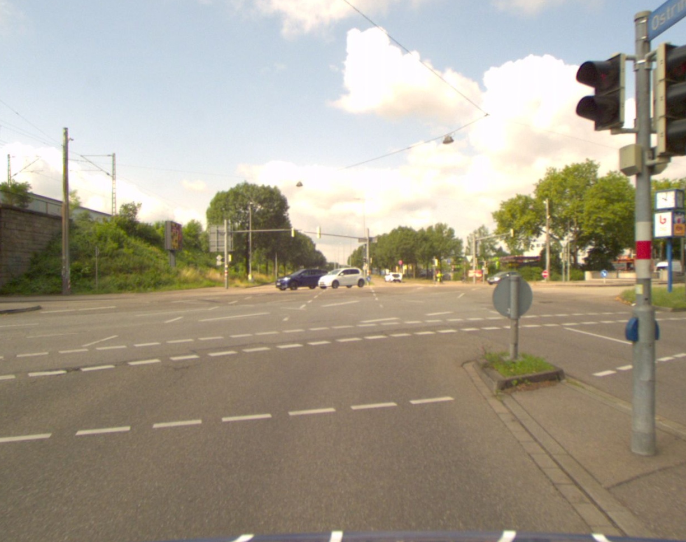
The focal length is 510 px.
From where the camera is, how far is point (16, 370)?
28.5ft

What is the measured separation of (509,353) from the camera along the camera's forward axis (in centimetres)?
1073

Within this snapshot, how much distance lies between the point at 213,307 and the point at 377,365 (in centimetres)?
1366

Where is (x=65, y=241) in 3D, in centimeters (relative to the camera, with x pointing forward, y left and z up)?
(3504, 1922, 201)

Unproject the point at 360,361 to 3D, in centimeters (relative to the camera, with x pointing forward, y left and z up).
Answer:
(969, -33, -174)

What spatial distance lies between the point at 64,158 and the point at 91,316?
21.9 meters

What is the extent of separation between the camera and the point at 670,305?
20.4 m

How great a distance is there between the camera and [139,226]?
54202 mm

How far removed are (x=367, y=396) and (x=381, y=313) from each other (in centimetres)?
1231

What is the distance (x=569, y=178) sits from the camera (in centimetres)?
7329

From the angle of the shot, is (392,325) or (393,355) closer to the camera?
(393,355)

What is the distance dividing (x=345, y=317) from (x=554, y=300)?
12.9 m

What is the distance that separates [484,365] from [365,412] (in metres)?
3.68

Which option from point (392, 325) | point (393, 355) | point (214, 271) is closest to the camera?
point (393, 355)

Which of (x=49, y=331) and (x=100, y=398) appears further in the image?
(x=49, y=331)

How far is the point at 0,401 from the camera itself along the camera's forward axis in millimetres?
6670

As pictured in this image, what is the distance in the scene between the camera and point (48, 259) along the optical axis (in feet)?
126

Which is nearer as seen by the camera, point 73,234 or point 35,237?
point 35,237

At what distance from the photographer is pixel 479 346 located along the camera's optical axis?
37.2 ft

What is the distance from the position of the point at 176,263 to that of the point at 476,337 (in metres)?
42.2

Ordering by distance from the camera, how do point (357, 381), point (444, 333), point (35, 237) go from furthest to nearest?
point (35, 237)
point (444, 333)
point (357, 381)

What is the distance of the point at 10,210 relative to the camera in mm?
35844

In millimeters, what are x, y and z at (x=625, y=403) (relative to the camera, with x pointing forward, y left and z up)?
(6527, -3593, -1691)
